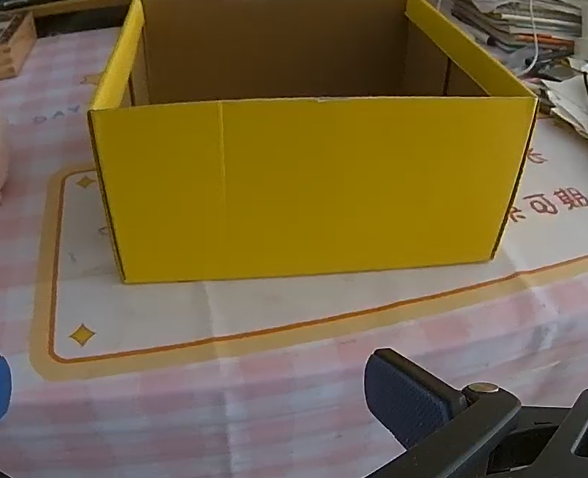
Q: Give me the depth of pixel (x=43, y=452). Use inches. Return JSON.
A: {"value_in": 10.7}
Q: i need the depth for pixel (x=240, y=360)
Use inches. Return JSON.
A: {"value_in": 11.2}
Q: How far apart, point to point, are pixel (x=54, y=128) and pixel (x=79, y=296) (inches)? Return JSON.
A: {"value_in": 9.2}
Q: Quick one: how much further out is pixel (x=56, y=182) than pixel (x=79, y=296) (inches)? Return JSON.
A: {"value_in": 3.5}
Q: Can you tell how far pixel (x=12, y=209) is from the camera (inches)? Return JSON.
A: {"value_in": 14.6}
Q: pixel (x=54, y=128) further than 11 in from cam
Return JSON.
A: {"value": true}
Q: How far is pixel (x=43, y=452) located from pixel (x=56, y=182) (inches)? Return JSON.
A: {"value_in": 8.6}
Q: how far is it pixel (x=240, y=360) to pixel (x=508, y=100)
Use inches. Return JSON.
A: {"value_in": 7.9}
